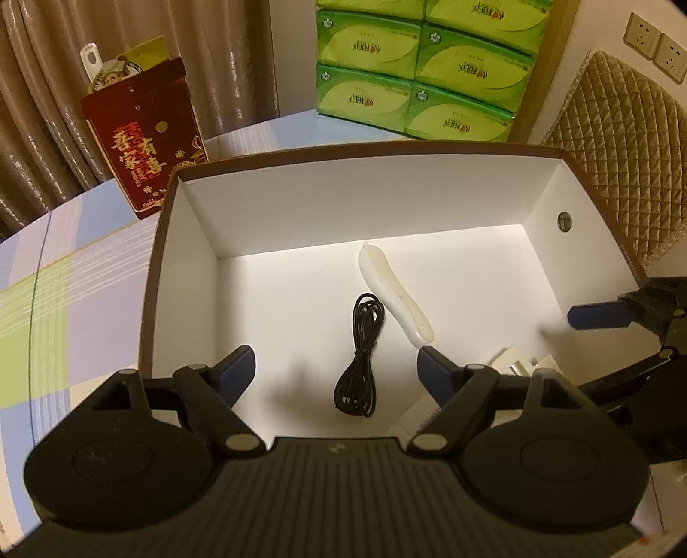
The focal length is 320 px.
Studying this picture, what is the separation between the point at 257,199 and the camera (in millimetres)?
236

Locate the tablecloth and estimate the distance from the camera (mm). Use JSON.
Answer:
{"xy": [65, 301], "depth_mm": 267}

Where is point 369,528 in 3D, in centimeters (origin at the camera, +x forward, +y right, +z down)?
(3.8, 0.5, 4.0)

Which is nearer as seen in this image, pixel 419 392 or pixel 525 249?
pixel 419 392

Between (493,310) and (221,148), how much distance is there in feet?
1.276

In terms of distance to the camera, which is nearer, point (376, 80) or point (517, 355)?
point (517, 355)

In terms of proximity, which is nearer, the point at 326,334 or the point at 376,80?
the point at 326,334

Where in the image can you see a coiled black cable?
[361,361]

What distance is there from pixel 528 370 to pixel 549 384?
0.172 meters

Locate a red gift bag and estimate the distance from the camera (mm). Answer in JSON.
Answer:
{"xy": [142, 146], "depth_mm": 254}

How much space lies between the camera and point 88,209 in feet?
1.105

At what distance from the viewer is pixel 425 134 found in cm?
38.7

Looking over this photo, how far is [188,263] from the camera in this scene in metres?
0.213

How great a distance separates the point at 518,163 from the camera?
0.241 meters

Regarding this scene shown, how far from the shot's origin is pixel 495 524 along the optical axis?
1.38 inches

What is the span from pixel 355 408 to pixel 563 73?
880mm

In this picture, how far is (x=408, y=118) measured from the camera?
0.379 metres

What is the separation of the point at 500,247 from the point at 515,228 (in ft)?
0.124

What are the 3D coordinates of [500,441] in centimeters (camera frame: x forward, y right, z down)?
(5.5, 3.5, 3.6)

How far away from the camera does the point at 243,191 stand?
227mm
